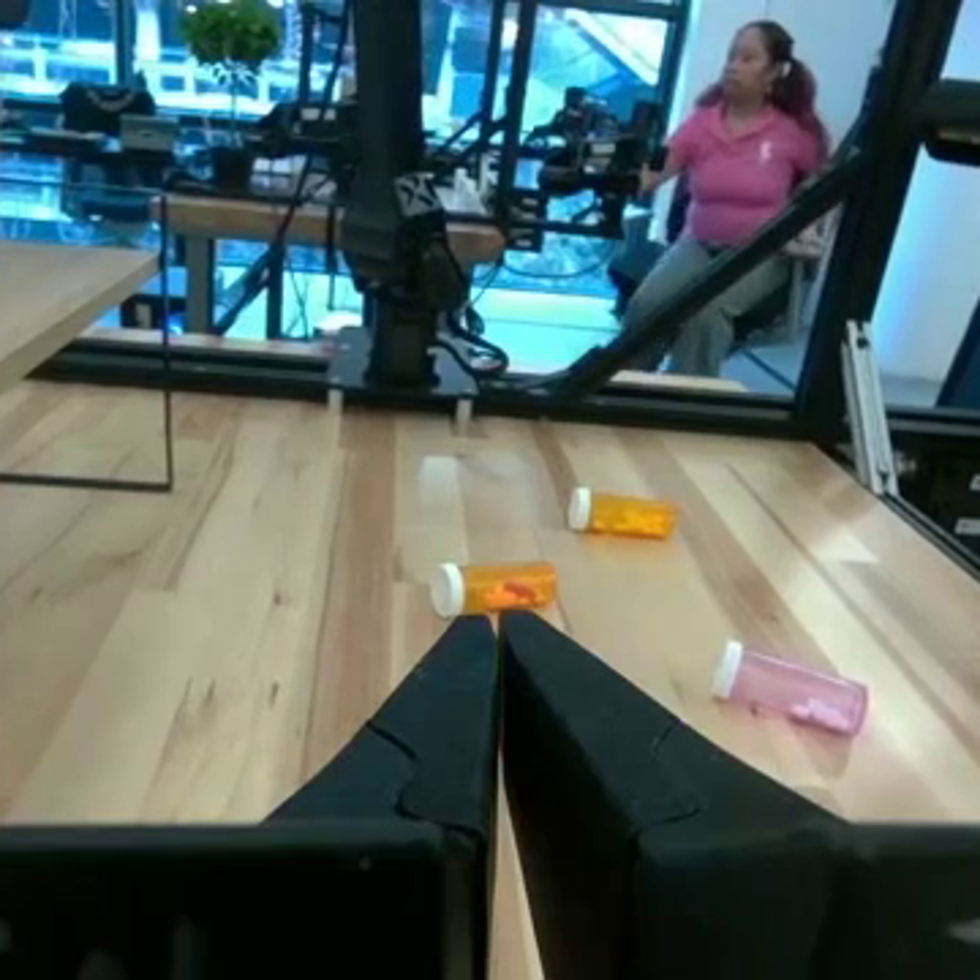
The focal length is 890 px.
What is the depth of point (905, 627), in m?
0.49
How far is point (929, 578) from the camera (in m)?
0.55
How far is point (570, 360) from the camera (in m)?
0.81
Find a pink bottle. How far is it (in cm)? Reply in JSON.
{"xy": [818, 698], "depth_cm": 39.8}
